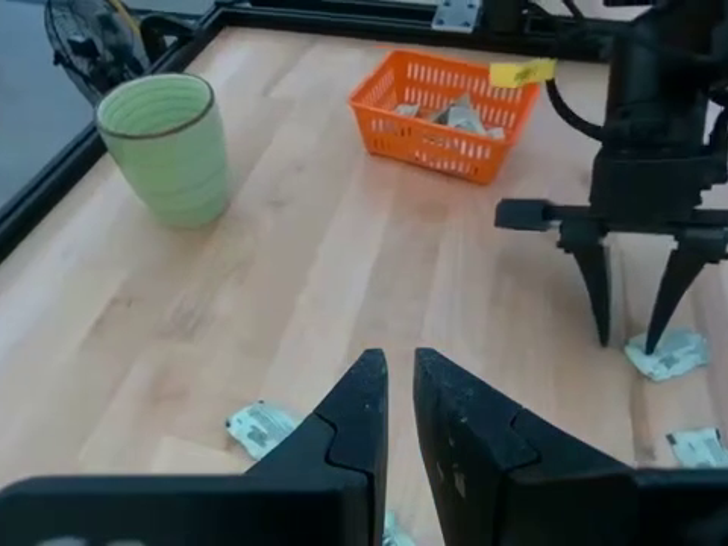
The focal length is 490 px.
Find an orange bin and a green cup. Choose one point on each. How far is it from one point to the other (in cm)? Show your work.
Orange bin: pixel (417, 78), depth ≈ 49.9 cm
Green cup: pixel (158, 116), depth ≈ 38.9 cm
Difference in the image plane ≈ 23.4 cm
Depth difference = 49.9 - 38.9 = 11.0 cm
Straight-line distance = √(difference in the image plane² + depth difference²) = √(23.4² + 11.0²) = 25.9 cm
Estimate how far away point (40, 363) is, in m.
0.341
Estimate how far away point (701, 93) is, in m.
0.271
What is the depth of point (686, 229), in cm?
29.0
